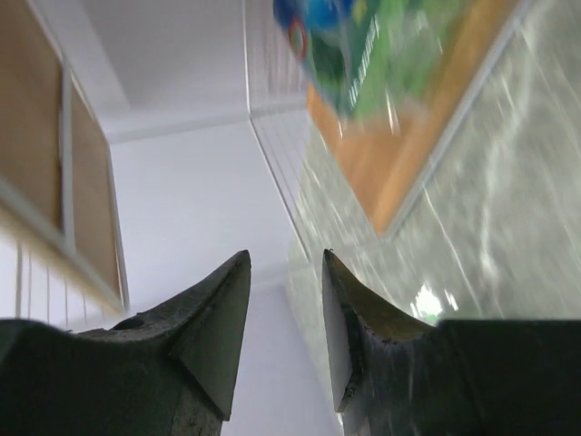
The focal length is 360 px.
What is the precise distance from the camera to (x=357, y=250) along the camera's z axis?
0.42 meters

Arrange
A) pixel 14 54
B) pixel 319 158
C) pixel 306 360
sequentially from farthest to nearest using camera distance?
pixel 306 360
pixel 319 158
pixel 14 54

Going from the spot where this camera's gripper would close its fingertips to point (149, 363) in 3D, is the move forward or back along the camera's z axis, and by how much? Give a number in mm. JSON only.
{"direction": "back", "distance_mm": 97}

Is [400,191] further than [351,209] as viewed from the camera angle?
No

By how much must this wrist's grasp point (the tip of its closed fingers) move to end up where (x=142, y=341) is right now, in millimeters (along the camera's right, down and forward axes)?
(-17, 0, -98)

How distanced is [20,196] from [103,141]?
20.3 cm

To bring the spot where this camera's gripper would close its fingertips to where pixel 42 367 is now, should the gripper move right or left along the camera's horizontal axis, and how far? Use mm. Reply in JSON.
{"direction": "left", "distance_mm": 21}

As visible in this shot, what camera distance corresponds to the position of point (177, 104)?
15.16 inches

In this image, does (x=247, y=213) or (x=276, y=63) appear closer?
(x=276, y=63)

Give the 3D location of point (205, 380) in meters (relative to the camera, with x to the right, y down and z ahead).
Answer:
(-0.021, 0.038, 0.081)

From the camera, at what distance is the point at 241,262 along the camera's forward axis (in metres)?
0.13

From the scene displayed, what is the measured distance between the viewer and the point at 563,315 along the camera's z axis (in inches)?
7.27

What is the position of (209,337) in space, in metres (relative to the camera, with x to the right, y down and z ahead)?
(-0.021, 0.029, 0.085)

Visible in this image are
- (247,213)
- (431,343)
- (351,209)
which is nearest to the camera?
(431,343)

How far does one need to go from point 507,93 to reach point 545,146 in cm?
3.4

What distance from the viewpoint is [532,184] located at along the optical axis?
0.18 m

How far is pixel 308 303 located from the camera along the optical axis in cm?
74.6

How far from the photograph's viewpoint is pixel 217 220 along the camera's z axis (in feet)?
1.95

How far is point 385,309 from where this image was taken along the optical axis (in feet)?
0.28

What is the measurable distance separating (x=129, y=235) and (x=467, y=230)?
0.48 meters

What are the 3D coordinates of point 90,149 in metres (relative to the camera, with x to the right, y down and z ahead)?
(-0.178, -0.057, 0.304)

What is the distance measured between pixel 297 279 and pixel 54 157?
60.4 cm

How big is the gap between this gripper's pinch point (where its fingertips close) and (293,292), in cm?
72.7

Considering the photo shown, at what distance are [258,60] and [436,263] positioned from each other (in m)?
0.26

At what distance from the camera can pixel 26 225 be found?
0.577 feet

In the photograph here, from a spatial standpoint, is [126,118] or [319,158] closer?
[126,118]

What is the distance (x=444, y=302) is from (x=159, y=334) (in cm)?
26.5
